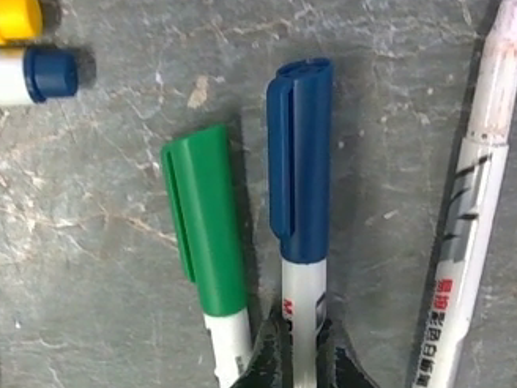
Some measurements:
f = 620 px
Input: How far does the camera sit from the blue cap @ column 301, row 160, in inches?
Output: 4.8 inches.
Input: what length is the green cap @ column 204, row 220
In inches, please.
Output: 1.6 inches.
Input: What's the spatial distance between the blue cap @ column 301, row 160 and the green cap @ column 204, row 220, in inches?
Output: 1.0 inches.
